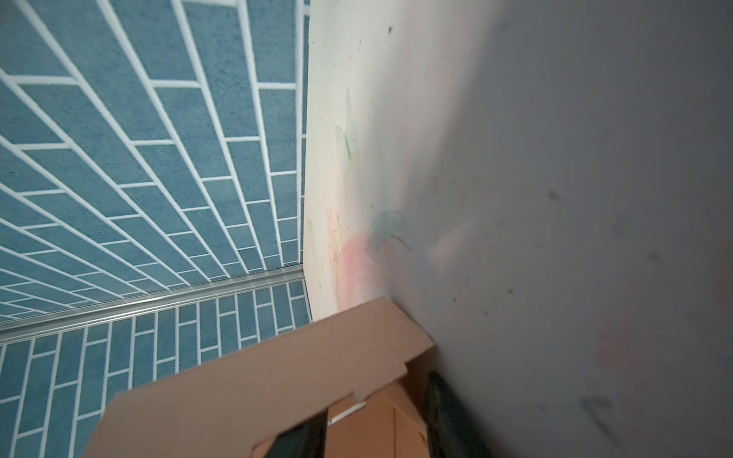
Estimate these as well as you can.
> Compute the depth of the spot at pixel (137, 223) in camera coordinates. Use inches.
14.3 in
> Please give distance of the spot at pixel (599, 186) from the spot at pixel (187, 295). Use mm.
740 mm
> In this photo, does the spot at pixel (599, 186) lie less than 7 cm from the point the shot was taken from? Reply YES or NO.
YES
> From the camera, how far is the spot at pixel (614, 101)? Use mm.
37 mm
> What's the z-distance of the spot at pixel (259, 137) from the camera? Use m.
0.296 m
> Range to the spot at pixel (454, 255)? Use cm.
7.5 cm
